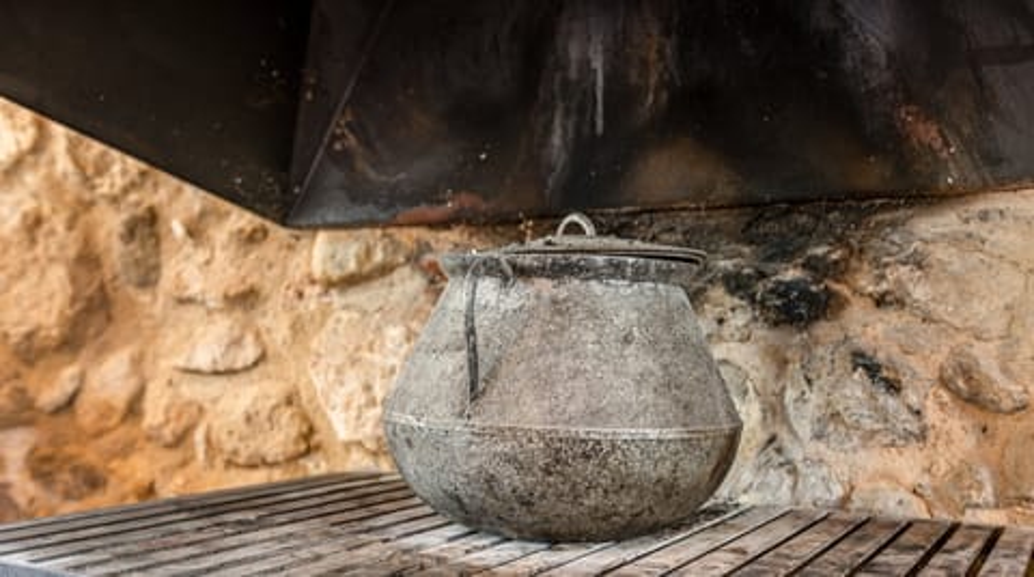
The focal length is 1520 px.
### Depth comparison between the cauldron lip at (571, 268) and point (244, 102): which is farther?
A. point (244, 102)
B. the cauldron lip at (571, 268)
A

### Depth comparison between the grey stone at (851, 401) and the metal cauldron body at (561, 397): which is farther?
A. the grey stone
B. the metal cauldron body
A

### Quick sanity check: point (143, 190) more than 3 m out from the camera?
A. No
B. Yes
A

